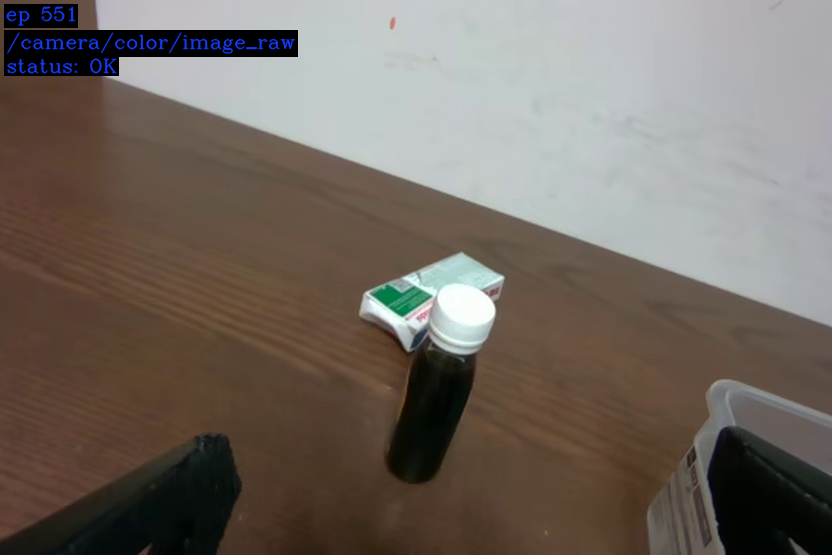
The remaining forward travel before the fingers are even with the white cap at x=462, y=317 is thirteen centimetres.
